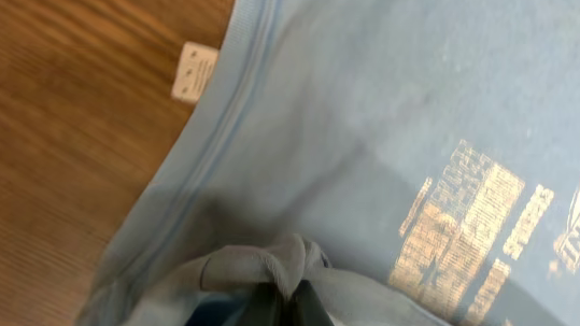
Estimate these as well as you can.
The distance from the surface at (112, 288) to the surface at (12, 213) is 2.3 inches.
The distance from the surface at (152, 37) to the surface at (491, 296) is 9.2 inches.
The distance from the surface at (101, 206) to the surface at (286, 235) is 3.6 inches.
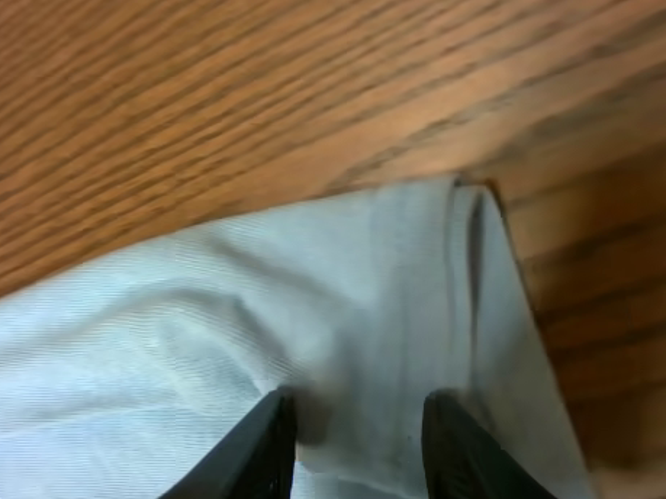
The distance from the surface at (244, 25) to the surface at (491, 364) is 3.6 inches.
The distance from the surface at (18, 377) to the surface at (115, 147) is 3.2 inches.
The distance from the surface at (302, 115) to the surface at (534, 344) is 2.7 inches.
